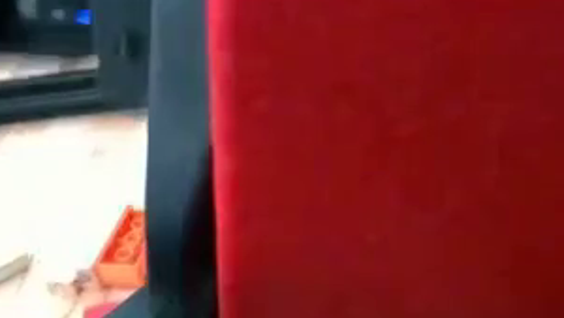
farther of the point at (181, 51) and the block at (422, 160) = the point at (181, 51)
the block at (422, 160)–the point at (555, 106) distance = 0.4 inches
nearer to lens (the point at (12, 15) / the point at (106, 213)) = the point at (12, 15)
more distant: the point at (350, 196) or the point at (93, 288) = the point at (93, 288)
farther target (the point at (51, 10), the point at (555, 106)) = the point at (51, 10)
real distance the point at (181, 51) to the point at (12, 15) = 3.6 inches
